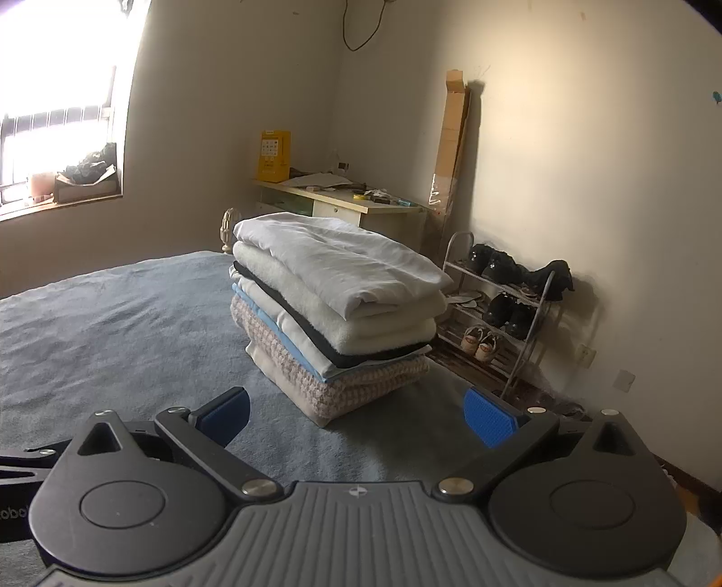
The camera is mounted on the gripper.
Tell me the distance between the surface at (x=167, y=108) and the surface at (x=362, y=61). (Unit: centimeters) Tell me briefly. 107.6 centimeters
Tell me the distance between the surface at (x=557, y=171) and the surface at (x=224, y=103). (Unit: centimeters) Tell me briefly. 154.6 centimeters
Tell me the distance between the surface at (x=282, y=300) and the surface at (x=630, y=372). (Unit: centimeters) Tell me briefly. 134.8 centimeters
